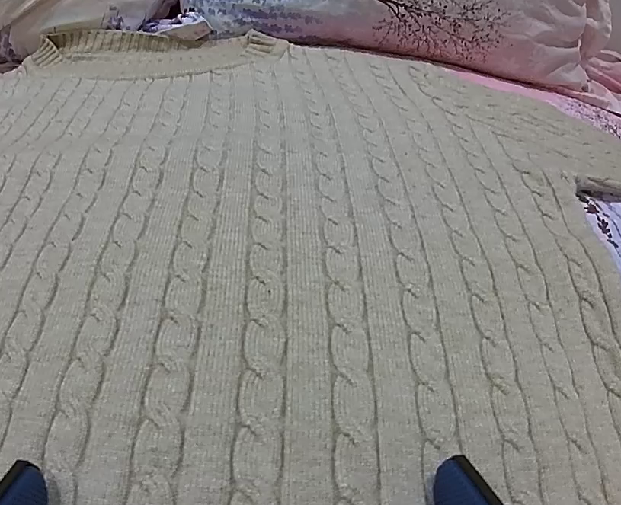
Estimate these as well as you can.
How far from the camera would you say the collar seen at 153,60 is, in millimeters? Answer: 347
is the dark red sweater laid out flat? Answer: The sweater is laid out flat, but it's beige, not dark red.
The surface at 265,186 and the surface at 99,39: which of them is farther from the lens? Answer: surface at 99,39
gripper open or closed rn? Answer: Open
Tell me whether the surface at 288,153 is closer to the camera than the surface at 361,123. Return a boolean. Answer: true
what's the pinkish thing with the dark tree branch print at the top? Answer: It looks like a pillow.
